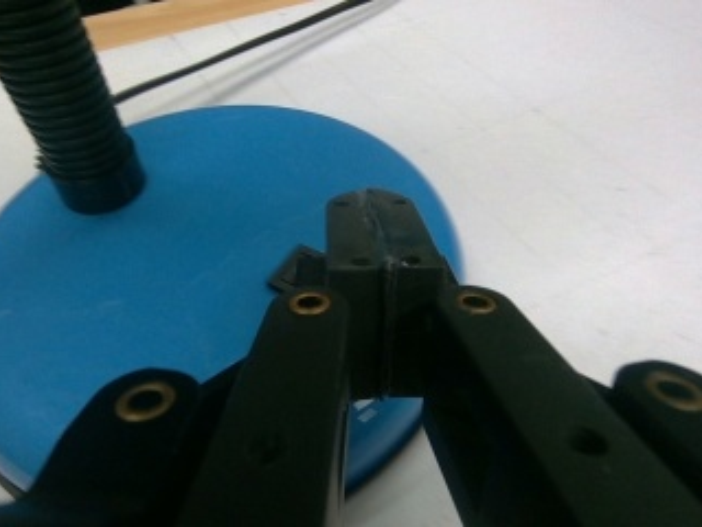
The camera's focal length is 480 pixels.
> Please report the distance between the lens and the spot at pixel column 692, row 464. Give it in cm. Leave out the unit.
5.1
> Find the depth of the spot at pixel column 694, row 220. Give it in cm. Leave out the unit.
17.0
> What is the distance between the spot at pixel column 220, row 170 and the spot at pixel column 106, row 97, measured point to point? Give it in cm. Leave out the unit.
3.8
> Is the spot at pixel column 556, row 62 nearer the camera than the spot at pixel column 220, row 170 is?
nope
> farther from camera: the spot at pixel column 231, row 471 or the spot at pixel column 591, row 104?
spot at pixel column 591, row 104
